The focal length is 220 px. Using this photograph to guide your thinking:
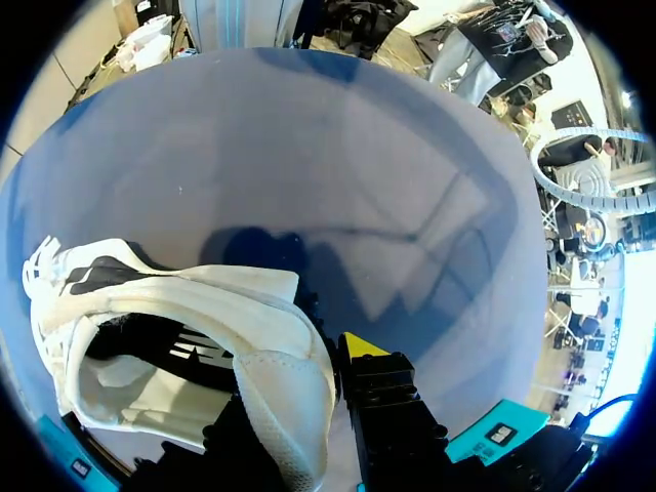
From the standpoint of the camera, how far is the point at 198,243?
0.163 metres

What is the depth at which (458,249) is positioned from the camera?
0.237 metres

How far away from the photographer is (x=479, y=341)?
242 millimetres

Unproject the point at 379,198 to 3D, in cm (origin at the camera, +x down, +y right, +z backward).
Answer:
(-5.4, 5.4, -21.1)

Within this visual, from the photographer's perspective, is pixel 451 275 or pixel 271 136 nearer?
pixel 271 136

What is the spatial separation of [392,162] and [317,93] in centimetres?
12.0

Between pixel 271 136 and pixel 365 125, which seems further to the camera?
pixel 365 125

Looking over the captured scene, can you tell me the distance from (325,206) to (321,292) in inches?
3.05

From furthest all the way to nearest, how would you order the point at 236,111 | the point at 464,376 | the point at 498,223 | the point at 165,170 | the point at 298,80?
the point at 498,223
the point at 464,376
the point at 298,80
the point at 236,111
the point at 165,170

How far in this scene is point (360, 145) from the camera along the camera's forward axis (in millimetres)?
212

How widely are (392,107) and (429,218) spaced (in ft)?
0.516

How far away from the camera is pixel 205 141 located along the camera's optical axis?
169 mm

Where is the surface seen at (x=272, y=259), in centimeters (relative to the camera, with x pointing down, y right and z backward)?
(0.7, -4.6, -17.9)

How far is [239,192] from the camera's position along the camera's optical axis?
0.176 meters

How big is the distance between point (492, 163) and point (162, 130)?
0.503 m

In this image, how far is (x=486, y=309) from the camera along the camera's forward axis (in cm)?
25.0

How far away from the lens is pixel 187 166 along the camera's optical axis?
16.3 cm

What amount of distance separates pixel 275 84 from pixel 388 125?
0.479 feet

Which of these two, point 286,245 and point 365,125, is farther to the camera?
point 365,125

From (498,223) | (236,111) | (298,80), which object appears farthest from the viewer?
(498,223)

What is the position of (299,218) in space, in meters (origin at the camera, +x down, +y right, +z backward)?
(-0.028, -0.023, -0.188)

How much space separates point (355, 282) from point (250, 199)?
0.120 meters

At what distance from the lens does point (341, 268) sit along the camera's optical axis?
195 mm
